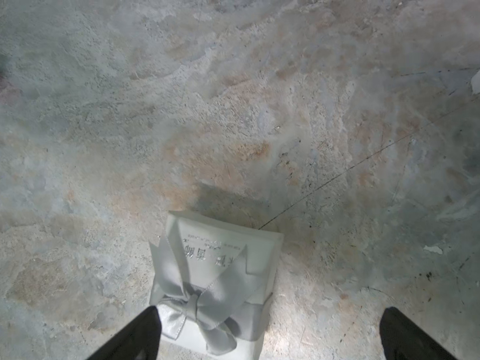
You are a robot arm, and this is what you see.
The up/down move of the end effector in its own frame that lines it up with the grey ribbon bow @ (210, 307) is 0.022 m down.
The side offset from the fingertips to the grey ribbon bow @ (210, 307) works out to 0.034 m to the left.
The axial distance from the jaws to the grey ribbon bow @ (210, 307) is 0.023 m.
